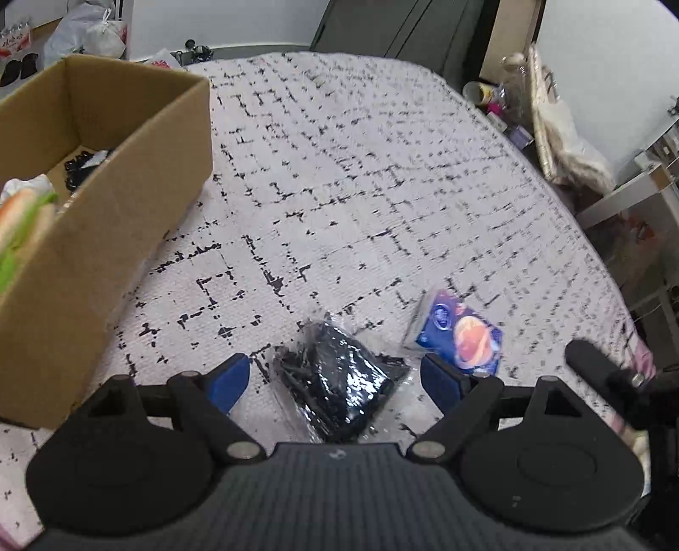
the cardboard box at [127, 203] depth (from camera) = 114 mm
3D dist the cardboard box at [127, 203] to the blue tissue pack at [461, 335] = 207 mm
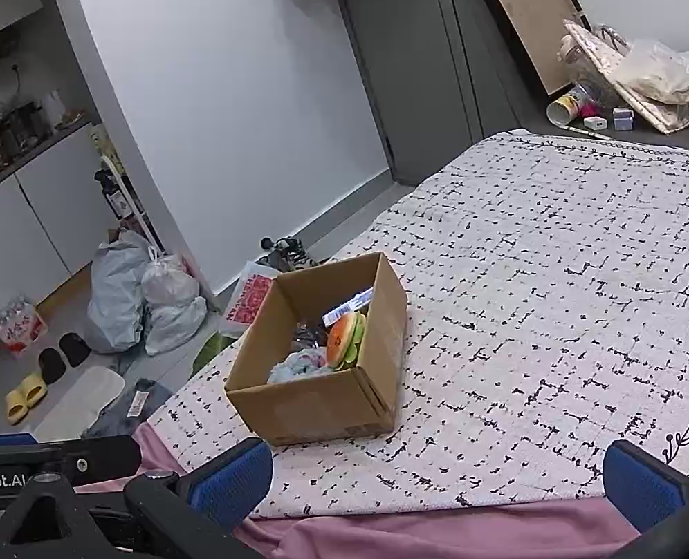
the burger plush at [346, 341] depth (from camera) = 482 mm
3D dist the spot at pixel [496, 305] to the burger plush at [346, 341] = 202 mm
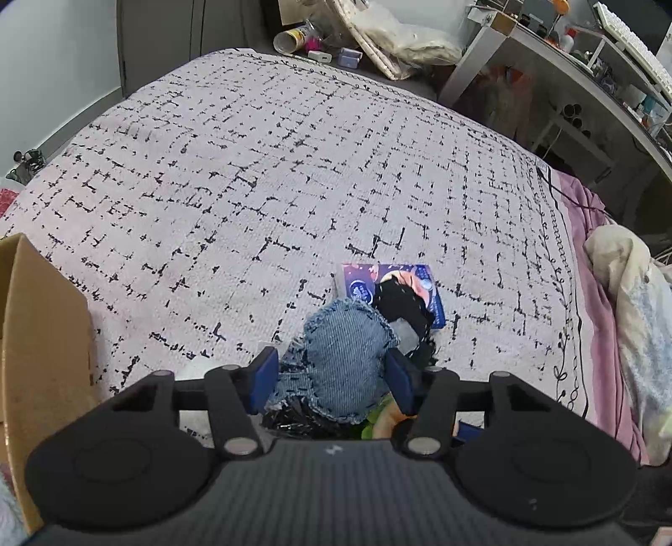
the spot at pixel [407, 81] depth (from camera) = 589 mm
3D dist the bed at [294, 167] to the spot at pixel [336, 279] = 131 mm
